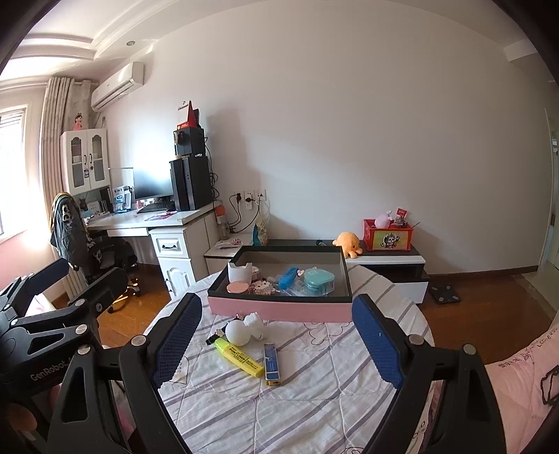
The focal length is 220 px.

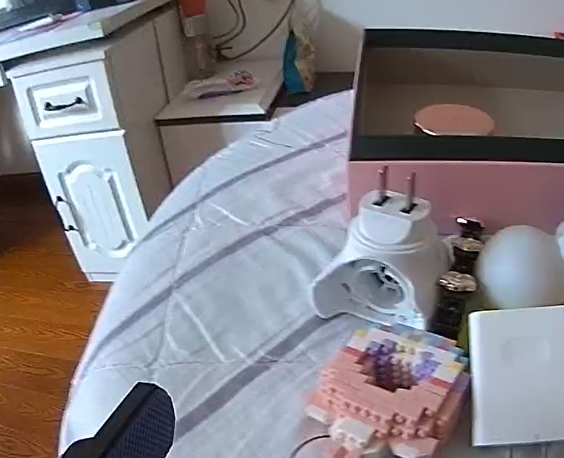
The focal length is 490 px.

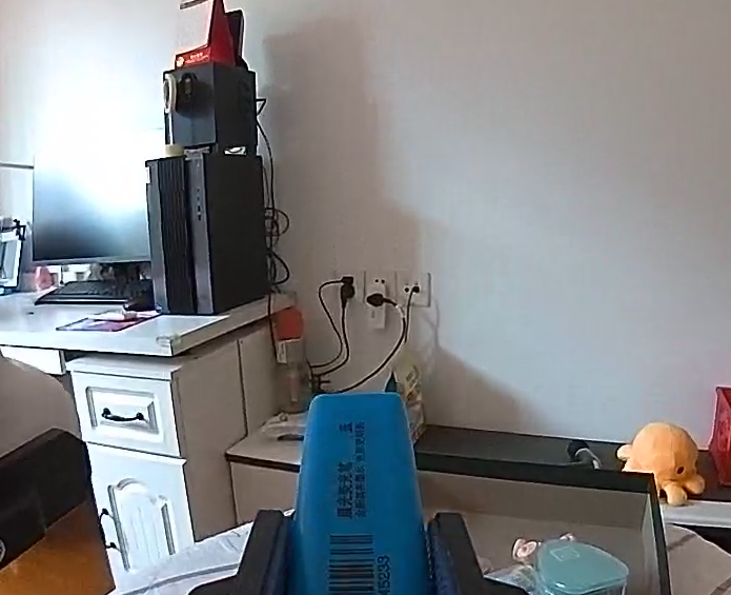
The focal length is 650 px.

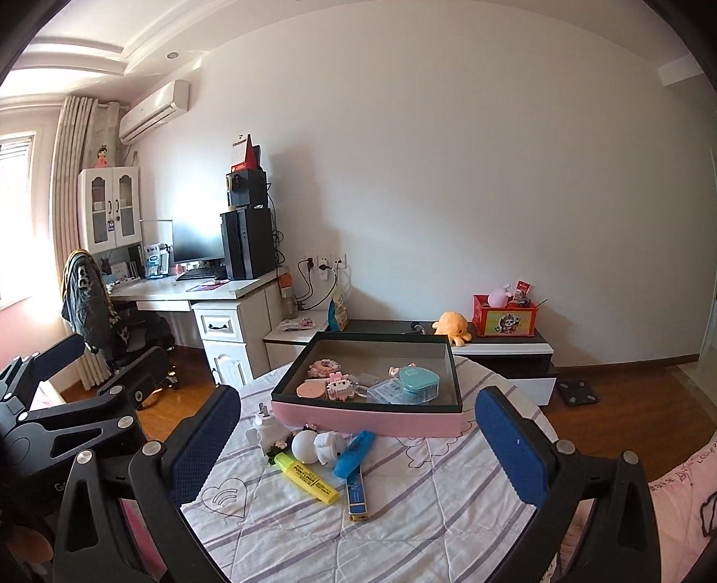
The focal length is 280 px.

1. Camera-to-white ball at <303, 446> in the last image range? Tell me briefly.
Somewhere near 311 millimetres.
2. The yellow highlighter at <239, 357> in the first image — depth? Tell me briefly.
Close to 295 millimetres.
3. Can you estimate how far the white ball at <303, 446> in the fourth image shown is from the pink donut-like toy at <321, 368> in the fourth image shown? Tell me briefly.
Best guess: 201 millimetres.
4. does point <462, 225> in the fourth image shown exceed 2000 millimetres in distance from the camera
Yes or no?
No
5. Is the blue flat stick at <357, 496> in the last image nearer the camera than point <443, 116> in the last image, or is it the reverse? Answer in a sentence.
The blue flat stick at <357, 496> in the last image is in front.
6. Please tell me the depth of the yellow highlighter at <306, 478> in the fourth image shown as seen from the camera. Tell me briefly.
Somewhere near 280 millimetres.
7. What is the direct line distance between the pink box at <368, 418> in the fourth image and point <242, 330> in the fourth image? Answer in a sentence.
I'd say 1030 millimetres.
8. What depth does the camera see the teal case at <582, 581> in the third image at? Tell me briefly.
347 millimetres.
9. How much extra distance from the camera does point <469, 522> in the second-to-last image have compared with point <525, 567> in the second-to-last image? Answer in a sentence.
Depth difference is 132 millimetres.
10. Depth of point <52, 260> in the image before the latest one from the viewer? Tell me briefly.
1823 millimetres or so.
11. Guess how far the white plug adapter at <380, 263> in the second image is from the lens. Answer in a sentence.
The white plug adapter at <380, 263> in the second image sits about 197 millimetres away.
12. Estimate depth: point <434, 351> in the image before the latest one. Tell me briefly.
Maybe 1621 millimetres.
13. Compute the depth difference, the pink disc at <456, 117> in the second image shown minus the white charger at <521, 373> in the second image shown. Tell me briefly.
Around 107 millimetres deeper.
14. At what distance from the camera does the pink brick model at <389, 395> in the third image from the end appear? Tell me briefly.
About 157 millimetres from the camera.
